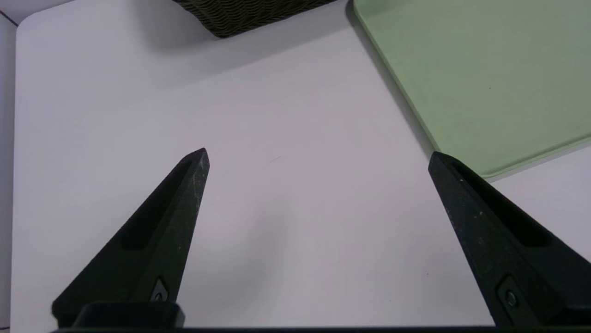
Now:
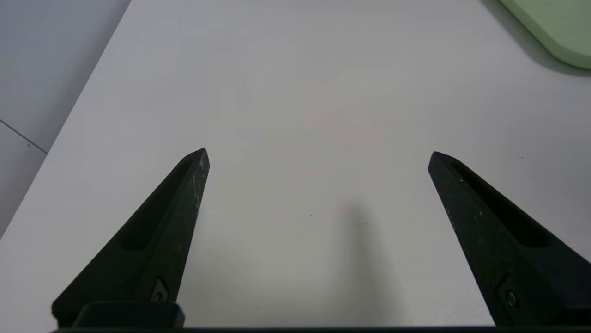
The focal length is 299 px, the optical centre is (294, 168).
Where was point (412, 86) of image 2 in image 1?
[339, 205]
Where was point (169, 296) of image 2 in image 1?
on the gripper
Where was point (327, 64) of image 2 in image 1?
[262, 183]
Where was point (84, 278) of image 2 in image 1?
on the gripper
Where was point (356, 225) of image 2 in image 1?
out of view
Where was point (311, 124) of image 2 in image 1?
[263, 260]
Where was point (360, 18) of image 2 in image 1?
[282, 114]
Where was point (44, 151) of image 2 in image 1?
[0, 328]
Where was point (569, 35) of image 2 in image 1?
[453, 132]
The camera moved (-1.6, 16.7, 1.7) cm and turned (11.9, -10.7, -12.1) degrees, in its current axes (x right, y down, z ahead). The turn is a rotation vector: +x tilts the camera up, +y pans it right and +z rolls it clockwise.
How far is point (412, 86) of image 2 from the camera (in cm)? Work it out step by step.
Same point in image 1: (339, 205)
Lens distortion: small
Corrected for the turn = (339, 205) rotated by (-11.9, 10.7, 12.1) degrees = (386, 290)
Disparity in y = 290 - 86 = 204 px
Pixels from centre = 290 - 168 = 122 px
Depth = (focal length * move down - pixels from centre * move ahead) / disparity = (299 * 16.7 - 122 * 1.7) / 204 = (4993.3 - 207.4) / 204 = 4785.9 / 204 = 23.5 cm
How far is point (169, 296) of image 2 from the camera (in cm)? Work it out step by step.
Same point in image 1: it moves with the camera, so can't triangulate
Estimated depth ~ 8.1 cm
